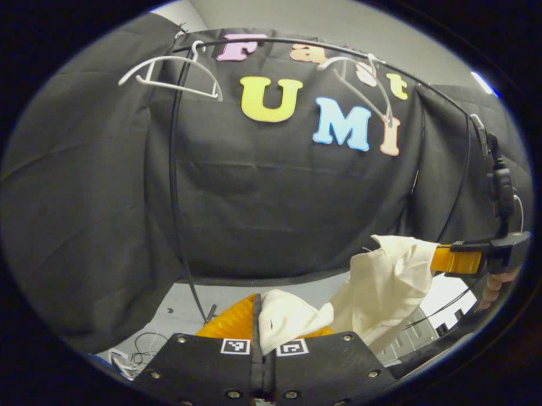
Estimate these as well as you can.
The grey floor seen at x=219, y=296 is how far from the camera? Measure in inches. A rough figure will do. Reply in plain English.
The grey floor seen at x=219, y=296 sits about 39 in away.

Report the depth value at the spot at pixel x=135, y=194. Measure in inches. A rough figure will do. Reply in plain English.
Close to 30 in.

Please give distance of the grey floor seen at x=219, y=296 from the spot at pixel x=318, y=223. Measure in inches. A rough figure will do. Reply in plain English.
Close to 33 in.

